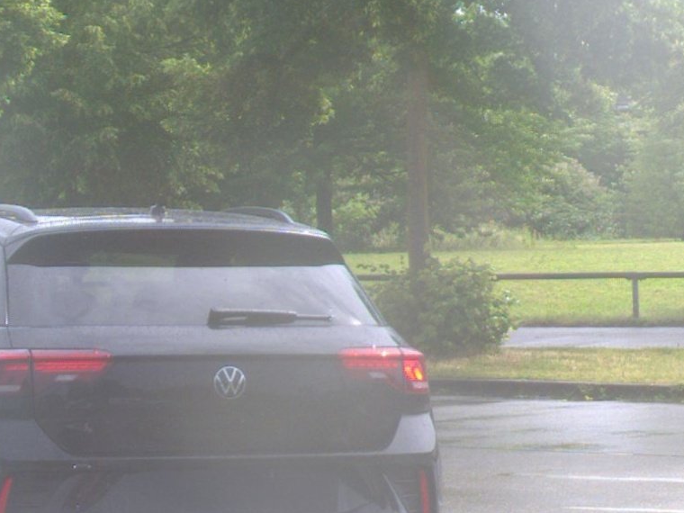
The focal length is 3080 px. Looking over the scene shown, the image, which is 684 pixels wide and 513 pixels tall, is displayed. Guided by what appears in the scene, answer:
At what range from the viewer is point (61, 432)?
983 centimetres

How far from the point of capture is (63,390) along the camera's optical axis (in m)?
9.85

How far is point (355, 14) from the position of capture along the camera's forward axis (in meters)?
32.3

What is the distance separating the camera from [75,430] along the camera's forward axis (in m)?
9.78

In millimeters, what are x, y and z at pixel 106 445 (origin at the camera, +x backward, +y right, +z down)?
(-9830, -749, 595)

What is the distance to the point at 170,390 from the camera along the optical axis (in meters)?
9.79

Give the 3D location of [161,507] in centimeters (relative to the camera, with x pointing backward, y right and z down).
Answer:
(-978, -57, 79)

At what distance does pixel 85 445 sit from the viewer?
983cm

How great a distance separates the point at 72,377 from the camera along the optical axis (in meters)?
9.90

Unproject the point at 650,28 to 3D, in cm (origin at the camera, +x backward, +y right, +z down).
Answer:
(-3156, 316, -233)

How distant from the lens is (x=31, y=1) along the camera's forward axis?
1522 inches

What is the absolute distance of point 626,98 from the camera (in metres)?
33.7
